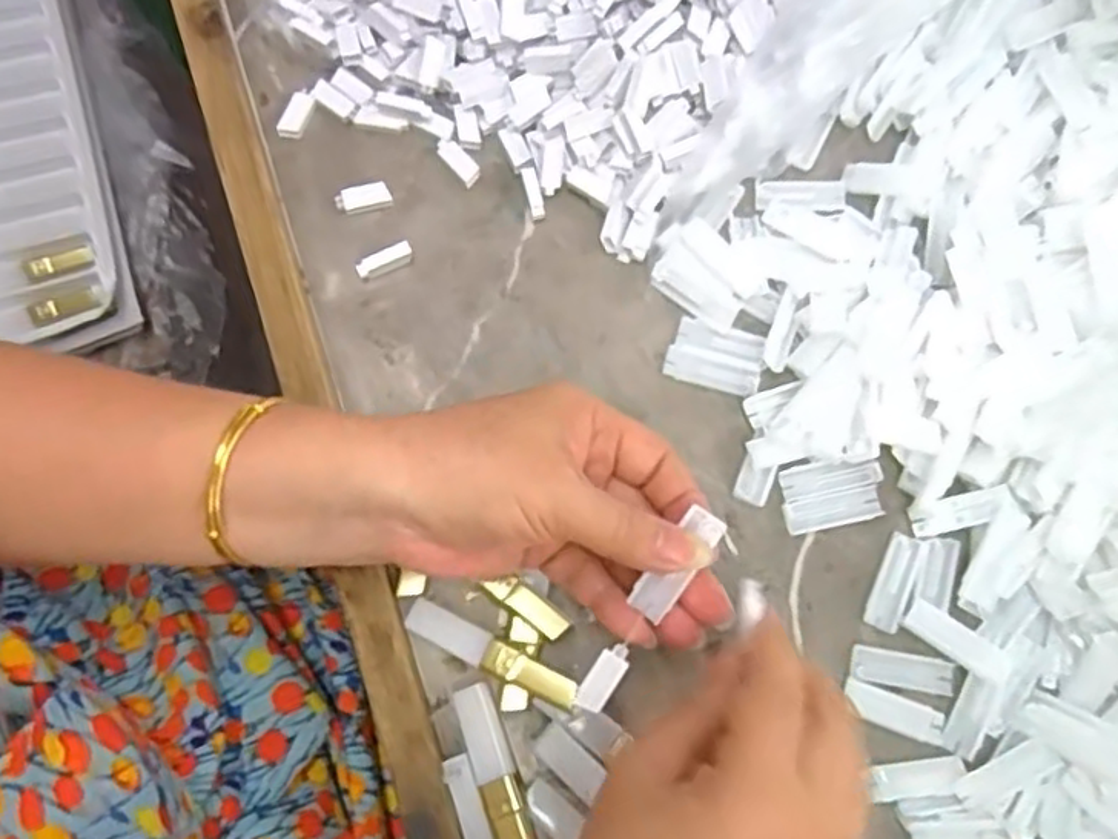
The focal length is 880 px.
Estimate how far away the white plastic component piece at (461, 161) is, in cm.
41.5
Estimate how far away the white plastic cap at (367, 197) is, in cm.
40.7
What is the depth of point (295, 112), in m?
0.412
